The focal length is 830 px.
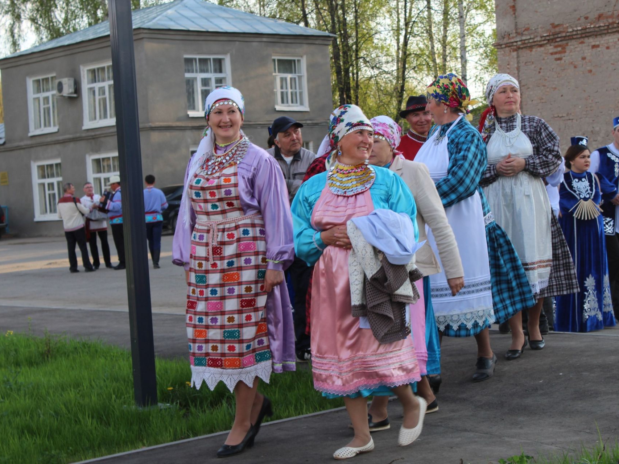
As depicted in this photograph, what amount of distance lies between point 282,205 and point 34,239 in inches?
1192

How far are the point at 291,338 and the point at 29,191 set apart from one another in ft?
107

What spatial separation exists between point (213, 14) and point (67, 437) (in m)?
29.4

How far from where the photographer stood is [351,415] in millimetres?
4345

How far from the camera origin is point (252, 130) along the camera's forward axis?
105ft

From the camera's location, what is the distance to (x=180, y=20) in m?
31.3

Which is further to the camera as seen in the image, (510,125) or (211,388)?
(510,125)

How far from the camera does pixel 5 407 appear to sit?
19.5 ft

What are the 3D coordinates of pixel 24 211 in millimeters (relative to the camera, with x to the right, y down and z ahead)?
(-12095, -854, 35477)

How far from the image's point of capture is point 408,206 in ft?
14.5

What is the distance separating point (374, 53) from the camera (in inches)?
1645

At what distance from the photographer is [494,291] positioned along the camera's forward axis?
19.6 ft

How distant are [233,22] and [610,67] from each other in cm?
1541

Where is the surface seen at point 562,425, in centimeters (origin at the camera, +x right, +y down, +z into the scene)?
(138, 106, 453)

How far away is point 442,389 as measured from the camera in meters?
5.65

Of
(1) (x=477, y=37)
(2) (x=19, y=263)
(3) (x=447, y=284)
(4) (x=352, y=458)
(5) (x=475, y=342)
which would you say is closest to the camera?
(4) (x=352, y=458)

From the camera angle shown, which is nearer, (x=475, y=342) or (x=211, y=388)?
(x=211, y=388)

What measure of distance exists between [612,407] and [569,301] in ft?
9.21

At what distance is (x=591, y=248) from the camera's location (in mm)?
7650

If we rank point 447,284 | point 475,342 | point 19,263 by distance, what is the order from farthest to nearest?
1. point 19,263
2. point 475,342
3. point 447,284

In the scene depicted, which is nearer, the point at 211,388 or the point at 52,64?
the point at 211,388

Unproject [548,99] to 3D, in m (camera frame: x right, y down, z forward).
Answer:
(6.83, -3.79, 23.72)

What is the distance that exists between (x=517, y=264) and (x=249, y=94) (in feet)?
87.6
